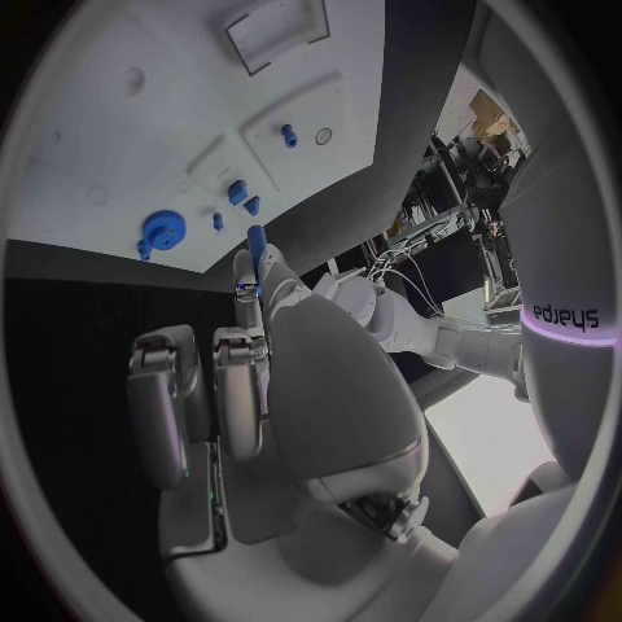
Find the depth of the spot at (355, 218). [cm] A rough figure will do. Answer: 45 cm
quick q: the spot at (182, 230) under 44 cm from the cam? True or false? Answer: True
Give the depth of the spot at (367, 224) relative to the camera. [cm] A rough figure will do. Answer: 52 cm
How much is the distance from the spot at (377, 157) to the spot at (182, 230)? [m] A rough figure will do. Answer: 0.33 m
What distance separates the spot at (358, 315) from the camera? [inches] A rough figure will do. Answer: 12 in
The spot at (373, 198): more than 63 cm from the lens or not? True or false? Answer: False
